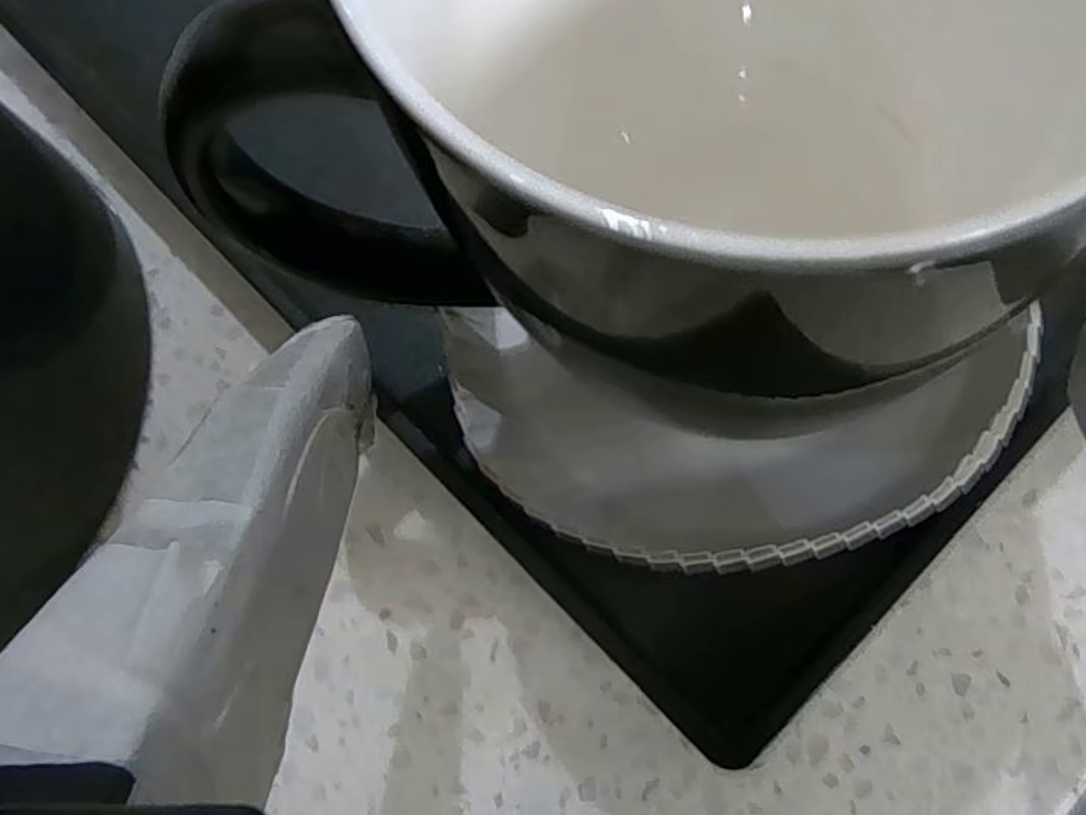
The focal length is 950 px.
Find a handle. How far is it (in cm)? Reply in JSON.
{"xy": [261, 49], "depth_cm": 10.4}
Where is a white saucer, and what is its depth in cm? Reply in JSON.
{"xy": [684, 498], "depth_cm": 16.5}
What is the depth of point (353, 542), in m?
0.18
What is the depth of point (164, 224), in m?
0.21
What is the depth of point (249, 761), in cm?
9.4
